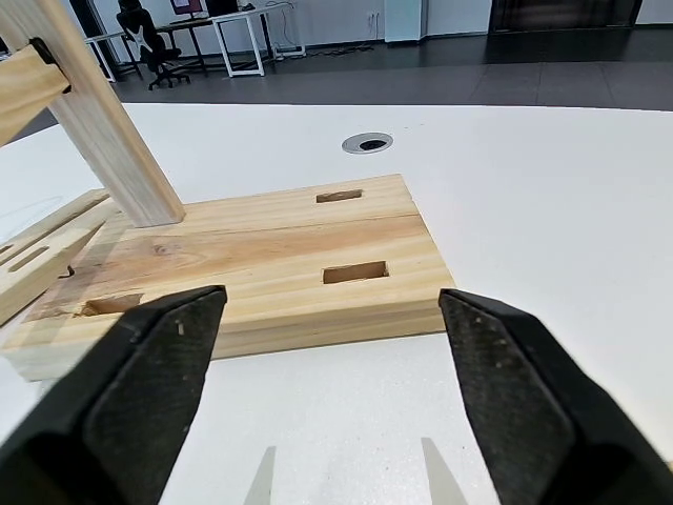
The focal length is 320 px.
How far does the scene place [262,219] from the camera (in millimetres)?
226

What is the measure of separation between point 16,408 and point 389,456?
20.0cm

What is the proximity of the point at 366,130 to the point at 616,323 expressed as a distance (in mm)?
332

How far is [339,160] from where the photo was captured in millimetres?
352

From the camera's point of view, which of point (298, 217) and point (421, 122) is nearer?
point (298, 217)

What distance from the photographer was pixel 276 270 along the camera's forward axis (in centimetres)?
18.3

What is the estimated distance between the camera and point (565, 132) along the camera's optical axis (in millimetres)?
328

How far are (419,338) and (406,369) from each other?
2.0 cm

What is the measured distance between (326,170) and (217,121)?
28.4cm

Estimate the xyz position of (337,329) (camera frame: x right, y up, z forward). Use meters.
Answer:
(0.001, -0.030, 0.166)

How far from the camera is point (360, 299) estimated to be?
0.161 meters

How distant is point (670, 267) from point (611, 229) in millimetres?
42

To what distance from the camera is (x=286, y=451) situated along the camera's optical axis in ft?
0.451

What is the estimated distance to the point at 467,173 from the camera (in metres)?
0.294

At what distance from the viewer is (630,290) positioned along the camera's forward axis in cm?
17.4

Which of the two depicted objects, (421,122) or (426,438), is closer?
(426,438)

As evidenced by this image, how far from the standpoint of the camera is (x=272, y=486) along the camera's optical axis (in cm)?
12.9

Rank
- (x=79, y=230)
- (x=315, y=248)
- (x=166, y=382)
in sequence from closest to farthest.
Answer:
1. (x=166, y=382)
2. (x=315, y=248)
3. (x=79, y=230)

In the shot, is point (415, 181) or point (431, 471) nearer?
point (431, 471)

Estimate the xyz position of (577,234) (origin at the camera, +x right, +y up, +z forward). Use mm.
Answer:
(163, 26, 215)

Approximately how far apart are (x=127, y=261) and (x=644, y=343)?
0.953 ft

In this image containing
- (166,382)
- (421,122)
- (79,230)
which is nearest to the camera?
(166,382)

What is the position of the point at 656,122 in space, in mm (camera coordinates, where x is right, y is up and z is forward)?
(327, 152, 318)
